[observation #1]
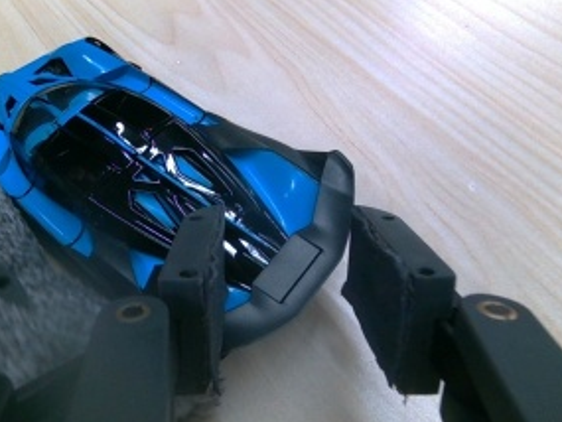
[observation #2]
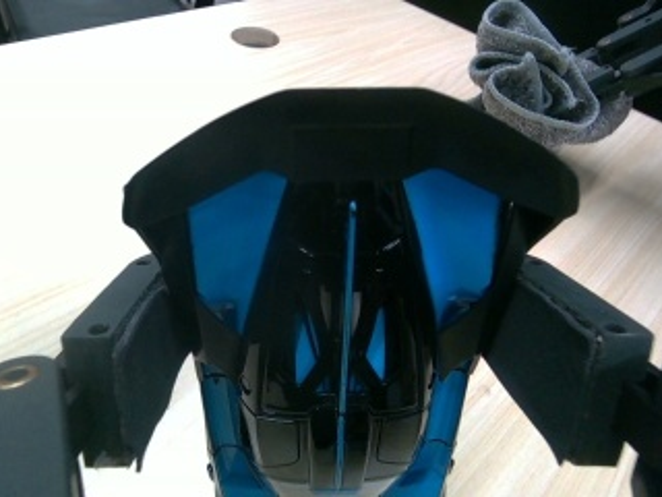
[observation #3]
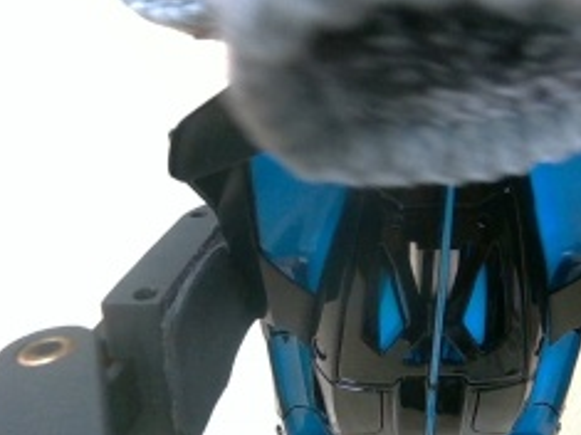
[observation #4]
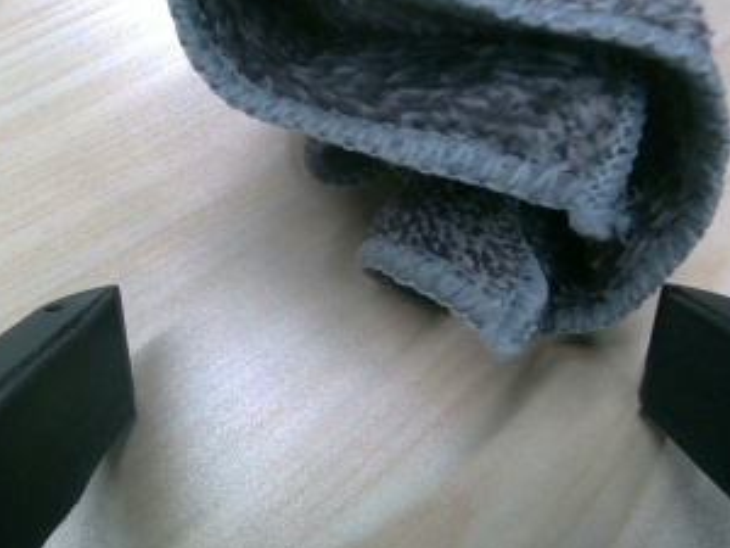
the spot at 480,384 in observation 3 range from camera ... 0.081 metres
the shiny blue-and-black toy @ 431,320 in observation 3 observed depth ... 0.077 metres
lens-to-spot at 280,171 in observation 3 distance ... 0.075 metres
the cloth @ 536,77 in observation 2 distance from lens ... 0.302 metres
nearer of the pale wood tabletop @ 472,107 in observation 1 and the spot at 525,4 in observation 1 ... the pale wood tabletop @ 472,107 in observation 1
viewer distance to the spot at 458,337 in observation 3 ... 0.078 metres
